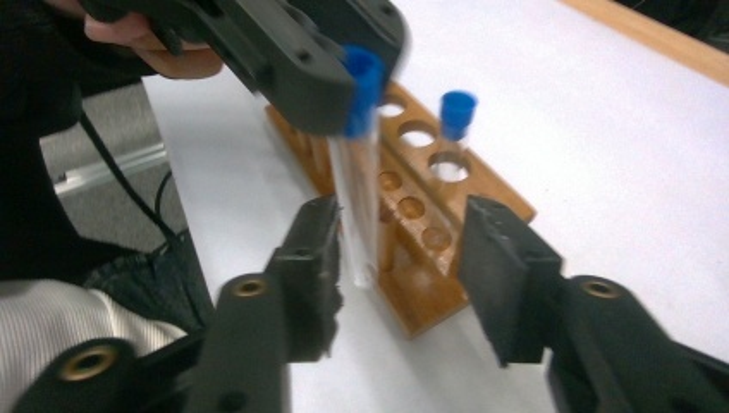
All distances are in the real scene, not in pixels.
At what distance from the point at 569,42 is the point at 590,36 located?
28 mm

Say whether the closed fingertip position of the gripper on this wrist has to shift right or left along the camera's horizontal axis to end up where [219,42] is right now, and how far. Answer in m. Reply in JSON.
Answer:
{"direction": "left", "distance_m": 0.045}

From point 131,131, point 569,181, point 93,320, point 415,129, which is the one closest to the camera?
point 415,129

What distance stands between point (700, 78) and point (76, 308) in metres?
0.59

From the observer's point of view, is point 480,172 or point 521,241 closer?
point 521,241

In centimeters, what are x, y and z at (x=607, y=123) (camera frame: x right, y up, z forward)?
(22.2, 7.6, 33.8)

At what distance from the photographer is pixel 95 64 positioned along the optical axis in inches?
7.32

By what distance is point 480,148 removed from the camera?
0.32 m

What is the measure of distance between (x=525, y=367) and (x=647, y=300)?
96mm

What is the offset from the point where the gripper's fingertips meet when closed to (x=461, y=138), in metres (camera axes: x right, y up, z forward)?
(0.039, 0.040, 0.071)

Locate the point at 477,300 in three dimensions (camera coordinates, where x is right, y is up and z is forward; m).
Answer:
(0.029, -0.024, 0.095)

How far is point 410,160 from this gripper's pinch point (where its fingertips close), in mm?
95

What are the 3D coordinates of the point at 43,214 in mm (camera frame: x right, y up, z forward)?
(-306, -8, 354)

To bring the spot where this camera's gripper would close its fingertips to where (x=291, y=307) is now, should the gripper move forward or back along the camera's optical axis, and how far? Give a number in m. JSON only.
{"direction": "back", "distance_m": 0.035}

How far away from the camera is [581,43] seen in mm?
418

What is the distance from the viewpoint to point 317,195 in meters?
0.30

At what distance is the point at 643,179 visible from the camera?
29.8 cm

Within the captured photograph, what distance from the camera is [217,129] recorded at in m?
0.35

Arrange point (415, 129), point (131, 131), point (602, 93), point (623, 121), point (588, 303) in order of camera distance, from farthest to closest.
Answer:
point (131, 131) → point (602, 93) → point (623, 121) → point (415, 129) → point (588, 303)

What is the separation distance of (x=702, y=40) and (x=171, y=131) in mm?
1899

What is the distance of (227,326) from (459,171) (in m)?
0.16

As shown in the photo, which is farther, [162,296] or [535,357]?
[162,296]

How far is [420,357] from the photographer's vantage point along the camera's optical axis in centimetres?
22.2

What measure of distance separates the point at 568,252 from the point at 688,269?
0.08 m

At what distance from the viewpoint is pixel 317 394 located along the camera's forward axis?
0.21 metres

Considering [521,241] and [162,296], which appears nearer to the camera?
[521,241]

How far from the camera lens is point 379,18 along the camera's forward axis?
0.09m
